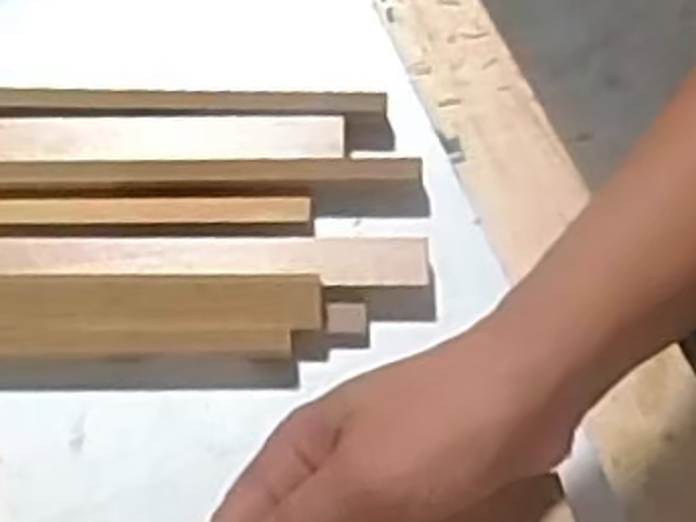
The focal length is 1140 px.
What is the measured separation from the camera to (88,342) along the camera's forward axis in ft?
1.463

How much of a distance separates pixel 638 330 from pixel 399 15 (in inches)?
9.26

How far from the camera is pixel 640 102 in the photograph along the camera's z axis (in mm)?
1392

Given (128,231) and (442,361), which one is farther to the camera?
(128,231)

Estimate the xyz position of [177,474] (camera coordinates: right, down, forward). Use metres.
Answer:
(-0.067, 0.083, 0.445)

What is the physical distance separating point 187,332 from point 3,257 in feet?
0.276

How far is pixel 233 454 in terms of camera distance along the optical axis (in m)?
0.445

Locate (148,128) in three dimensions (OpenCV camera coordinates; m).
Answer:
(-0.084, -0.056, 0.470)

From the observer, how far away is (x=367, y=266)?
1.488 ft

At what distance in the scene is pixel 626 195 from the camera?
349 millimetres

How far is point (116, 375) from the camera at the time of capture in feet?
1.485

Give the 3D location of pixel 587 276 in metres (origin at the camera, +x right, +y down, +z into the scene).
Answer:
(0.070, 0.004, 0.343)

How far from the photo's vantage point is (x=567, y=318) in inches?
13.33

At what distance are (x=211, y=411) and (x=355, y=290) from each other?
7.5 cm

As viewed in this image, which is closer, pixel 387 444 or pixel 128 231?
pixel 387 444

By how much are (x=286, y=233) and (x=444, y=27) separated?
0.454ft

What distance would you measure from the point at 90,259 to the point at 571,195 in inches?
8.13

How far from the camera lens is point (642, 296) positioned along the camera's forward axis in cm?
34.3

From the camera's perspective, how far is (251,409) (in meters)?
0.452

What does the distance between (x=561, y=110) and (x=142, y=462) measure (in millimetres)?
1046
